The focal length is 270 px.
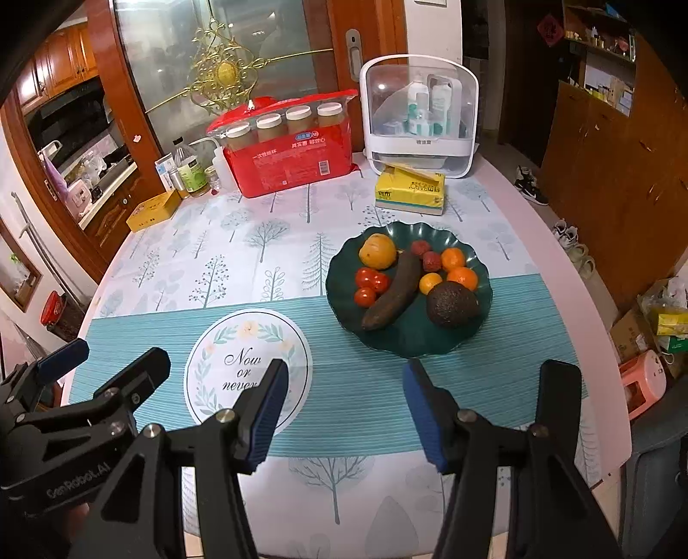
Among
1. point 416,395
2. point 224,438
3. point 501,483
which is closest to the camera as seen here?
point 224,438

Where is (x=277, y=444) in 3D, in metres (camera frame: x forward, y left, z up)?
(0.268, 0.080, -0.176)

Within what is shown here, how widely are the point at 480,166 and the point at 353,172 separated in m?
0.35

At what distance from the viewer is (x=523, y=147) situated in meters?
2.06

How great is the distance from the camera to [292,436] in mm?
274

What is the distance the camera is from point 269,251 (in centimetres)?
46.2

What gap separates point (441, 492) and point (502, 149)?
3.17 m

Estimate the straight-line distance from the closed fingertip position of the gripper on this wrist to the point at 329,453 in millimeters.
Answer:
192

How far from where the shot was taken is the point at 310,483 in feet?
0.78

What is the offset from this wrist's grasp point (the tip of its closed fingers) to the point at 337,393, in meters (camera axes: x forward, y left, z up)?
(0.172, 0.010, -0.080)

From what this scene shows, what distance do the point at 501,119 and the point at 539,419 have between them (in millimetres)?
3314

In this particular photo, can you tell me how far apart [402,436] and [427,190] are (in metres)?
0.41

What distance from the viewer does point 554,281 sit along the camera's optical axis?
35.1cm

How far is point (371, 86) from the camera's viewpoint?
0.41 m

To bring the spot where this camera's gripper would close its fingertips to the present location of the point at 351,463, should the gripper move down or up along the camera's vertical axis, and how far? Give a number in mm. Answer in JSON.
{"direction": "down", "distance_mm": 149}

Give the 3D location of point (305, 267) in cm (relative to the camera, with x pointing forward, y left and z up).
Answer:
(42.7, 6.4, 4.6)

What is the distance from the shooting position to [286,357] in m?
0.34

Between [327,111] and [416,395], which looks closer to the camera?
[416,395]

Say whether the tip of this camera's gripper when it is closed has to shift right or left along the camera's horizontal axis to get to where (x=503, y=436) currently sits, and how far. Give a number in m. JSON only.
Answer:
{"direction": "right", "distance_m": 0.051}

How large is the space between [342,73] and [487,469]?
2.548ft

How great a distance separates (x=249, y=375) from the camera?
32.5 centimetres

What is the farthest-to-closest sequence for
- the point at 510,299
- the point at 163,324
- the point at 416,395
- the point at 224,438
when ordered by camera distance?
1. the point at 163,324
2. the point at 510,299
3. the point at 416,395
4. the point at 224,438

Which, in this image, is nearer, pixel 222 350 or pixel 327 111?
pixel 222 350

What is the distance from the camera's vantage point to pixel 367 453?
0.835 feet

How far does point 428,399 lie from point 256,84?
794 mm

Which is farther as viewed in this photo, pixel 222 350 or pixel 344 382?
pixel 222 350

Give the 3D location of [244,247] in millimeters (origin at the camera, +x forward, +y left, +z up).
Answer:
(480, 197, 94)
